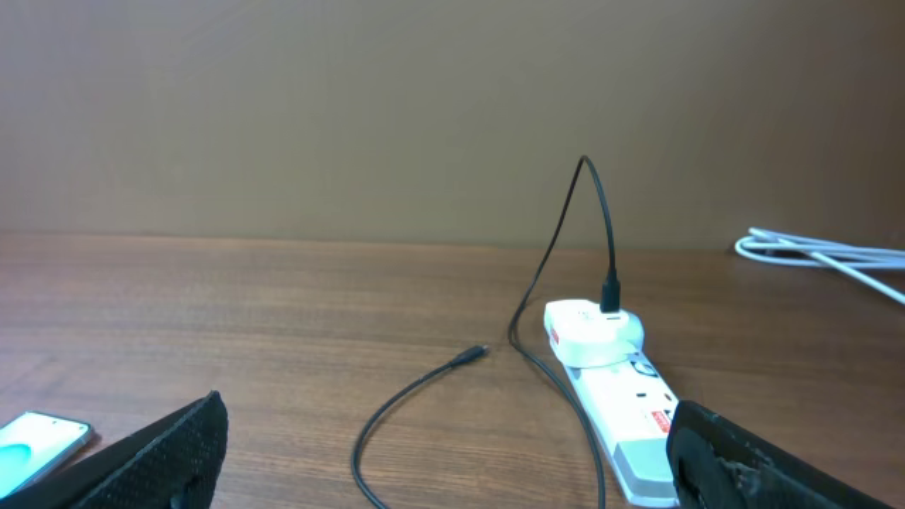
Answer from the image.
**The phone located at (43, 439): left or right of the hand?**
left

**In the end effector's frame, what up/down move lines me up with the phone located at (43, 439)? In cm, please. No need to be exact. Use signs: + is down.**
19

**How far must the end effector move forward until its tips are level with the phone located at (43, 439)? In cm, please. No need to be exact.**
17

